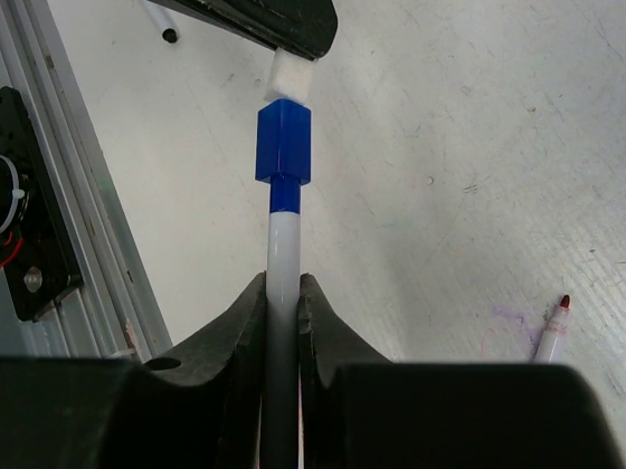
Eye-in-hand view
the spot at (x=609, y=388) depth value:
18.3 centimetres.
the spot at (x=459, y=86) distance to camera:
21.9 centimetres.
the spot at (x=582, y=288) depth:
19.1 centimetres.
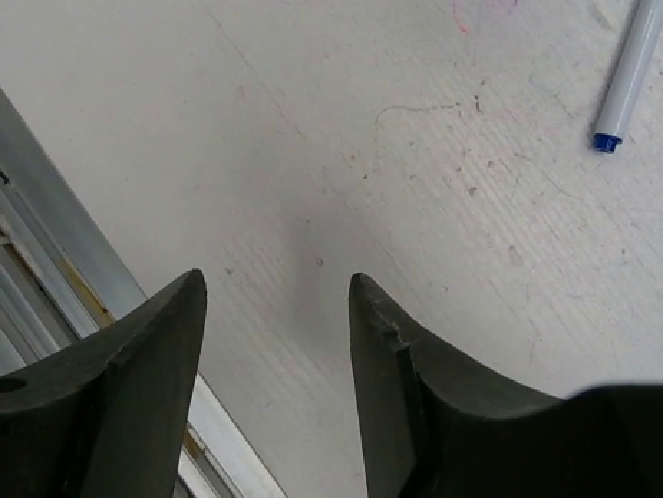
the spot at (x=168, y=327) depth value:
11.0 centimetres.
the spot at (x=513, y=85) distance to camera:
21.5 centimetres.
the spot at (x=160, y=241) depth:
23.3 centimetres.
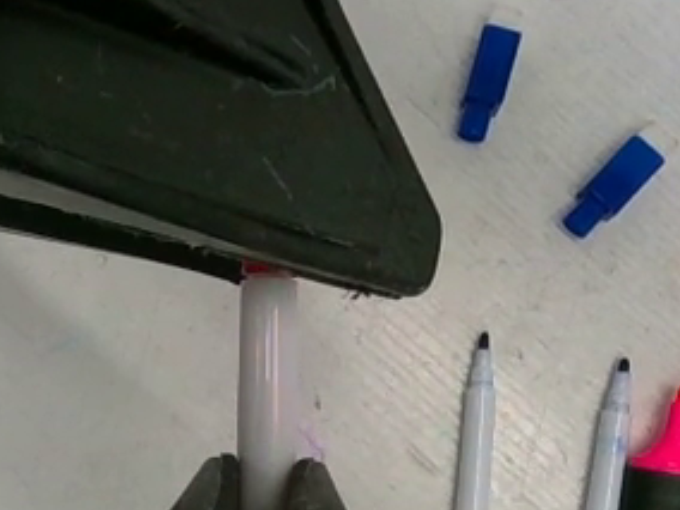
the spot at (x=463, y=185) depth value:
30.1 centimetres.
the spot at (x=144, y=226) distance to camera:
11.6 centimetres.
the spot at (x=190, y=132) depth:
11.9 centimetres.
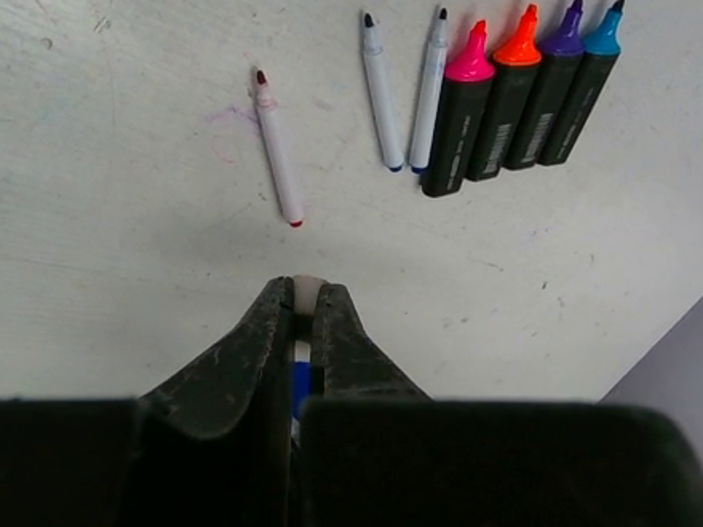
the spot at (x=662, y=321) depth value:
66.0 centimetres.
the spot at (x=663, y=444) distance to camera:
3.4 centimetres.
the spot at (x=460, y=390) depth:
54.5 centimetres.
